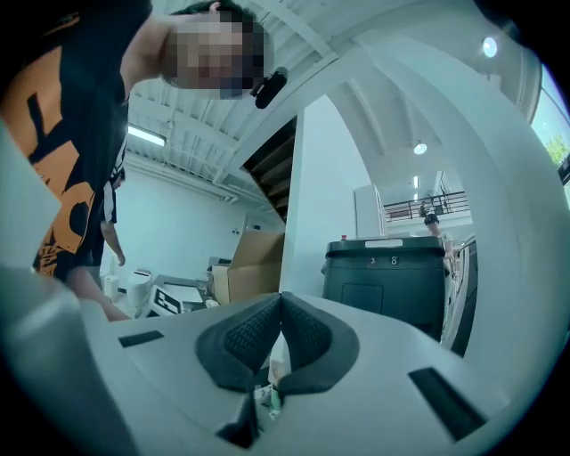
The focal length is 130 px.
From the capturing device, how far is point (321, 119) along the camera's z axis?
1257 millimetres

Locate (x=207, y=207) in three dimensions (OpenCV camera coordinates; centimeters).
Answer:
(-185.7, -44.6, 297.4)

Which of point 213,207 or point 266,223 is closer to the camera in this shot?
point 213,207

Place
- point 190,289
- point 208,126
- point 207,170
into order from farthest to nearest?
1. point 207,170
2. point 208,126
3. point 190,289

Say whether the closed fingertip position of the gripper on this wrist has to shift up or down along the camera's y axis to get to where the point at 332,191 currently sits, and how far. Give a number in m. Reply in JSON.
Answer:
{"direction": "up", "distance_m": 0.359}

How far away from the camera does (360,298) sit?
0.449 metres

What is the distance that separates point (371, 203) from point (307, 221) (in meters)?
0.986

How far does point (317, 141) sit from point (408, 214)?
13.538ft

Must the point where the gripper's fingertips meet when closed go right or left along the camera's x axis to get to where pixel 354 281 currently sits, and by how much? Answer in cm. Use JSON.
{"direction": "right", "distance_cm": 29.1}

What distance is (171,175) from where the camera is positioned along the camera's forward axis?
2.268 m

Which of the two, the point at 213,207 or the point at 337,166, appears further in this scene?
the point at 213,207

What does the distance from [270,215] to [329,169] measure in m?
2.948

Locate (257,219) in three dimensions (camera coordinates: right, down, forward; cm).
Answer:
(-76.9, -17.0, 375.8)

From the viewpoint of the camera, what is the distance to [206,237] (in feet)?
9.411

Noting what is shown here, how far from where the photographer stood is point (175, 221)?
2.495m

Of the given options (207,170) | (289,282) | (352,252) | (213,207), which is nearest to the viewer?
(352,252)

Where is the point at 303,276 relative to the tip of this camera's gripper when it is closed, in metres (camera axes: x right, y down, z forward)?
(0.114, 0.247, 0.651)

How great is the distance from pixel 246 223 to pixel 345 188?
2.774 metres

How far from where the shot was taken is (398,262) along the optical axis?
1.322 feet

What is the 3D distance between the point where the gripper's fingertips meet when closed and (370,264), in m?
0.509

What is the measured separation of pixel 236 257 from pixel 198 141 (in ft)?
7.402

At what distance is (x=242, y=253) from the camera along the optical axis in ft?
2.322

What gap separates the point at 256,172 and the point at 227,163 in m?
0.517

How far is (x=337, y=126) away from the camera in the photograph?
1566 millimetres

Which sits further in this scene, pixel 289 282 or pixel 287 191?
pixel 287 191

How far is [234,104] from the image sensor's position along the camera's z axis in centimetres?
126.3

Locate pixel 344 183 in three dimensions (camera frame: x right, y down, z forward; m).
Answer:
(0.638, -0.449, 1.348)
